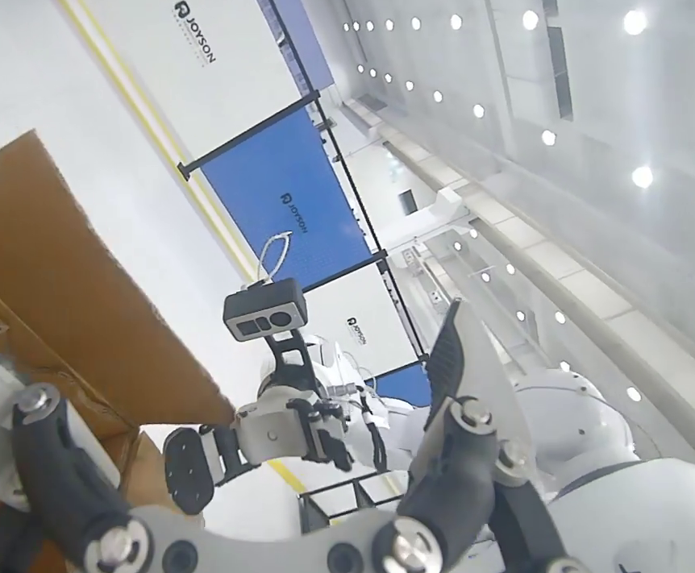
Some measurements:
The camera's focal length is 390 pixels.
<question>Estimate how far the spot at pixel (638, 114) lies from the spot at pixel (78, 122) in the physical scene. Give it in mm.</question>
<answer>roughly 5106 mm</answer>
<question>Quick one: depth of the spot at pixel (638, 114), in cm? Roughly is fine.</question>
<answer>Somewhere near 435 cm.</answer>
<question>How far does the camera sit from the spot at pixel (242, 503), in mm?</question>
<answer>Somewhere near 2001 mm.</answer>
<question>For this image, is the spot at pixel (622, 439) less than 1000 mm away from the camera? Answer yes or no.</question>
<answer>yes</answer>
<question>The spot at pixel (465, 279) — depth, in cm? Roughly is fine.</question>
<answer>Looks like 671 cm.</answer>
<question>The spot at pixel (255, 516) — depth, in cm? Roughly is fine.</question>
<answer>The camera is 206 cm from the spot at pixel (255, 516).</answer>
